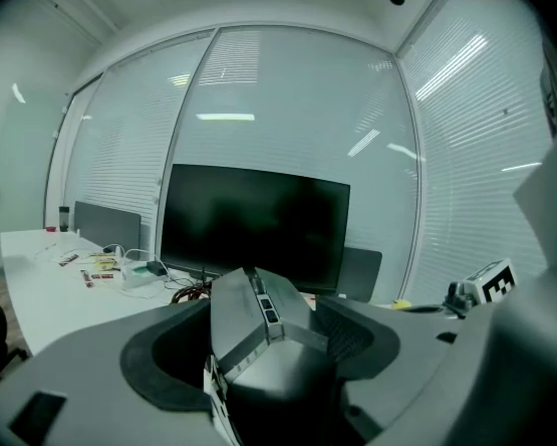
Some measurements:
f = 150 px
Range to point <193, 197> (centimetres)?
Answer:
Roughly 44.1 centimetres.
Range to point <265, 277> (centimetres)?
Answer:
Roughly 9.8 centimetres.
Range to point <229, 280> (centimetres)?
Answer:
Roughly 9.6 centimetres.
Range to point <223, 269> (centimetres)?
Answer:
Roughly 44.8 centimetres.
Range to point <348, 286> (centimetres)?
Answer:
Roughly 57.9 centimetres.
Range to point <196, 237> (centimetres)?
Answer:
Roughly 44.1 centimetres.
